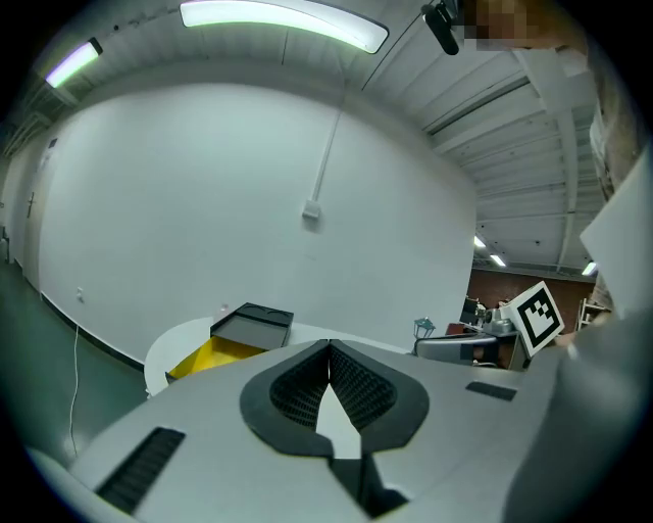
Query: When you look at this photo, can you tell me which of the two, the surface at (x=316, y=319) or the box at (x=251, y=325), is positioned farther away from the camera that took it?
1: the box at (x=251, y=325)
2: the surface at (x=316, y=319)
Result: 2
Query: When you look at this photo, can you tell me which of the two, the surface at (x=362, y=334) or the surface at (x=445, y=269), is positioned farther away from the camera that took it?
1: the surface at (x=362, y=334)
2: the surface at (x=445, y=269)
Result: 2
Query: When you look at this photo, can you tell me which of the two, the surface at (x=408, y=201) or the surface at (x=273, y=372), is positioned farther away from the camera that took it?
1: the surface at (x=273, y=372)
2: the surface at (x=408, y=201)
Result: 2
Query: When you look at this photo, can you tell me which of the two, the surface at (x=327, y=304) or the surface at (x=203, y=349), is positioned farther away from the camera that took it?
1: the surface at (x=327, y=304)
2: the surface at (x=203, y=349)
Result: 1
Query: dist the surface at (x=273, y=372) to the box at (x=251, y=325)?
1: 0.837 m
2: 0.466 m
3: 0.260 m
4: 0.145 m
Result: 2
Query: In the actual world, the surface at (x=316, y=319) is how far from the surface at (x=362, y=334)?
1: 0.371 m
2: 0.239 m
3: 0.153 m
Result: 1
